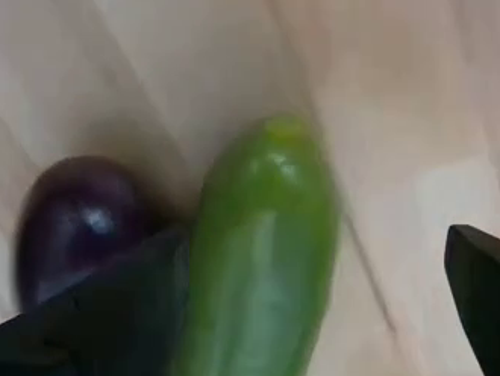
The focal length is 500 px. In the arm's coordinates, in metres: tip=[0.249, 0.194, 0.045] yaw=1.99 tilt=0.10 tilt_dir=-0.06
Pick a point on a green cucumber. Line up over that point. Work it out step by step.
Green cucumber: pixel (255, 294)
Where the gripper would land: (326, 201)
Offset right in the picture: about -0.018 m
Offset up in the picture: about -0.020 m
Picture right, in the arm's axes = (cos(yaw), sin(yaw)) = (cos(1.99), sin(1.99)) = (-0.407, 0.913)
Picture up, in the arm's axes = (-sin(yaw), cos(yaw)) = (-0.913, -0.407)
Move = offset right * picture right + offset up * picture up = -0.018 * (-0.407, 0.913) + (-0.020) * (-0.913, -0.407) = (0.026, -0.008) m
New position = tip + move = (0.249, 0.194) + (0.026, -0.008) = (0.275, 0.186) m
Distance to move = sqrt(0.026^2 + (-0.008)^2) = 0.027 m
Lined up already (within 0.02 m)? 0.027 >= 0.02, so no
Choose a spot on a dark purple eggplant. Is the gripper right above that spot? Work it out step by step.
Dark purple eggplant: pixel (75, 226)
Where the gripper would land: (326, 201)
Offset right in the picture: about -0.066 m
Offset up in the picture: about -0.006 m
Picture right, in the arm's axes = (cos(yaw), sin(yaw)) = (cos(1.99), sin(1.99)) = (-0.407, 0.913)
Picture up, in the arm's axes = (-sin(yaw), cos(yaw)) = (-0.913, -0.407)
Move = offset right * picture right + offset up * picture up = -0.066 * (-0.407, 0.913) + (-0.006) * (-0.913, -0.407) = (0.032, -0.058) m
New position = tip + move = (0.249, 0.194) + (0.032, -0.058) = (0.281, 0.136) m
Distance to move = sqrt(0.032^2 + (-0.058)^2) = 0.066 m
Lined up (within 0.02 m)? 0.066 >= 0.02, so no
